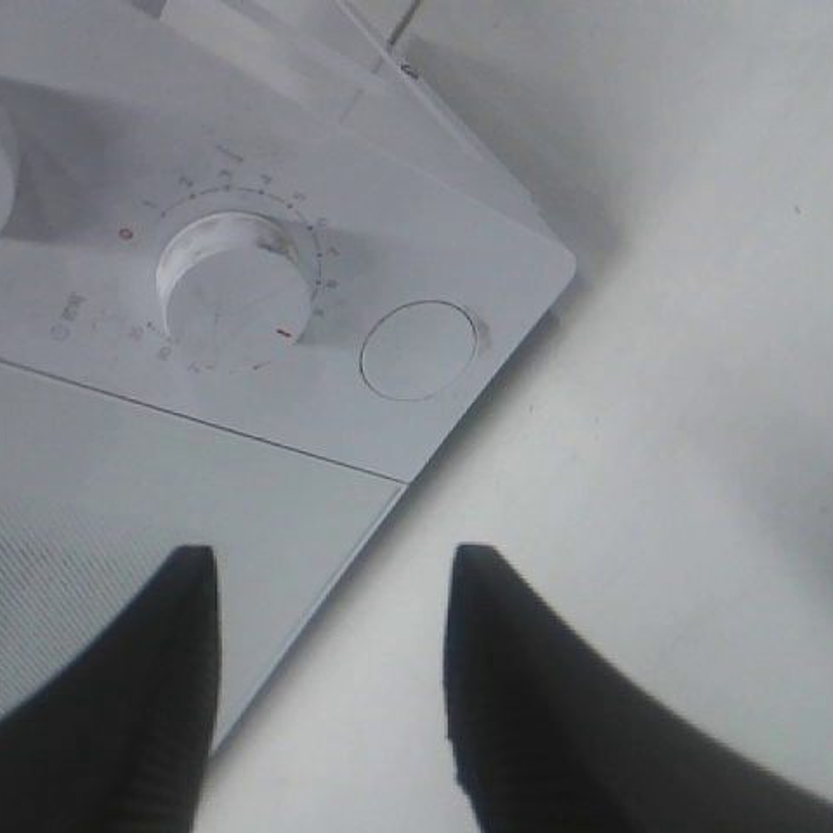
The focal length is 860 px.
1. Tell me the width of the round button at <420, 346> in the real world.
~0.034m
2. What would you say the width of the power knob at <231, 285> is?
~0.036m
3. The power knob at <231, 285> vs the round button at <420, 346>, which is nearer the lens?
the power knob
